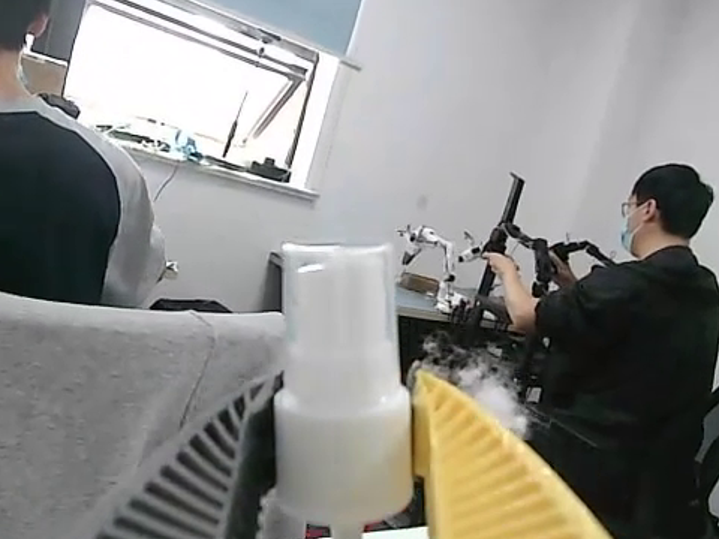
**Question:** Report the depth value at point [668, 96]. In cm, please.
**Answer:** Roughly 355.8cm.

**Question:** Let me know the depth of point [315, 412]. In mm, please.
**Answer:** About 112mm from the camera.

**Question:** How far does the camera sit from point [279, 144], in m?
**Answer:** Point [279, 144] sits about 3.431m away.

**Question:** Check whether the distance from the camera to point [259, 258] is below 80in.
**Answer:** No.

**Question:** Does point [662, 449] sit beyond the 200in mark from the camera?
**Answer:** No.

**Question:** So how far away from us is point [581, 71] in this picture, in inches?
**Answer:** Approximately 150.5in.

